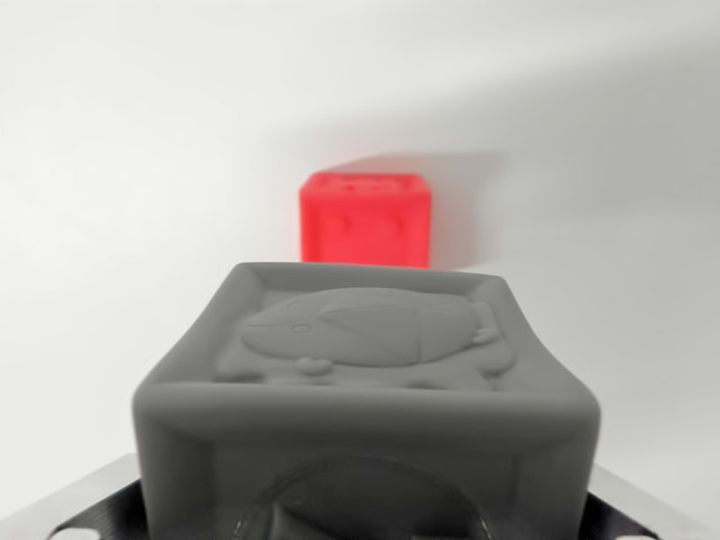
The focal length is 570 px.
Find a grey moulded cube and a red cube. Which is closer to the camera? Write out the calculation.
Grey moulded cube: pixel (276, 444), depth ≈ 7.3 cm
Red cube: pixel (368, 218), depth ≈ 23.0 cm
Comparison: 7.3 < 23.0
Closer: grey moulded cube
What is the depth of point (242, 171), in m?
0.276
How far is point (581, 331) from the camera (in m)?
0.298
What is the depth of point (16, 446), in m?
0.319
